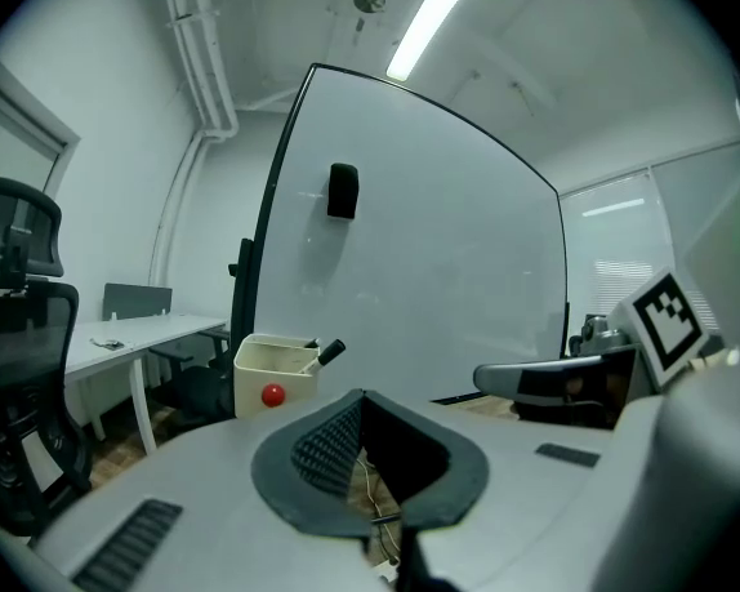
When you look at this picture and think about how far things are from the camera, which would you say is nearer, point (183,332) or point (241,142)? point (183,332)
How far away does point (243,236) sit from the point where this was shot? roughly 1650 mm
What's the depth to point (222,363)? roughly 1252 mm
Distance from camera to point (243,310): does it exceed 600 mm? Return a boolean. false
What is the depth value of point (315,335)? roughly 344 mm
